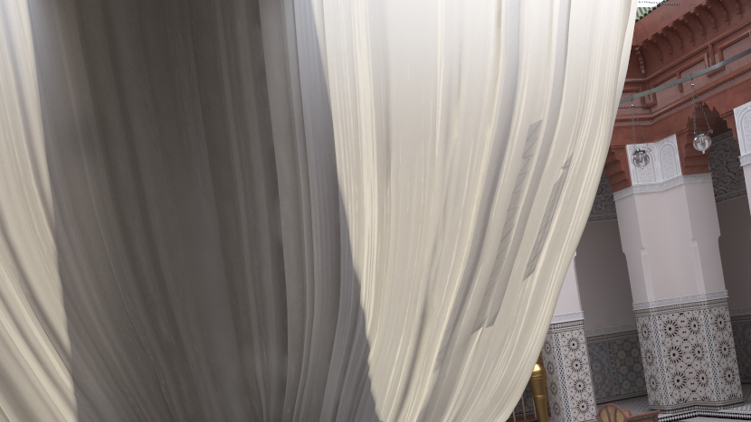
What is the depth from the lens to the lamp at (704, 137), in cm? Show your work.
Edge pixels: (692, 74), (695, 149)
Physical size parallel to the image plane ≈ 34.7 cm
Size in the image = √((695 − 692)² + (149 − 74)²) = 75 px
Focal length ≈ 800 px
Depth = focal length × physical size / size in the image = 800 × 34.7 / 75 = 370.1 cm
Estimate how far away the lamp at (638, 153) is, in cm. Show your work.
Edge pixels: (634, 105), (636, 167)
Physical size parallel to the image plane ≈ 30.5 cm
Size in the image = √((636 − 634)² + (167 − 105)²) = 62 px
Depth = focal length × physical size / size in the image = 800 × 30.5 / 62 = 393.5 cm
